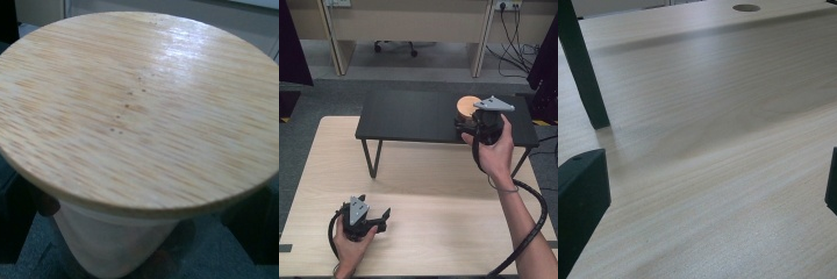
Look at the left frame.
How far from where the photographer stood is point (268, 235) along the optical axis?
0.249 ft

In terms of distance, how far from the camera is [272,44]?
4.936 ft

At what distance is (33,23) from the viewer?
184.2 cm

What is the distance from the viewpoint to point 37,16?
5.887ft

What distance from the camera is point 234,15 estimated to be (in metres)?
1.461
